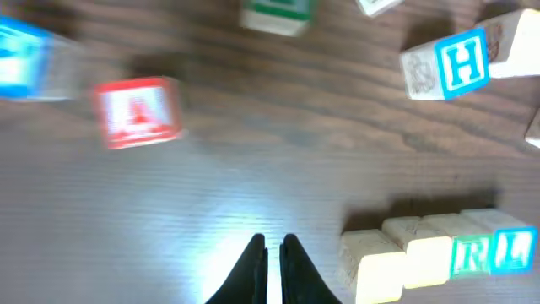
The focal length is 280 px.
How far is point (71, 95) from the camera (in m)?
0.145
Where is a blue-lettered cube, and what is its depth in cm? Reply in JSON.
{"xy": [40, 60], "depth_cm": 11.6}
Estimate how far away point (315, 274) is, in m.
0.066
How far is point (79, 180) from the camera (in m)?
0.156
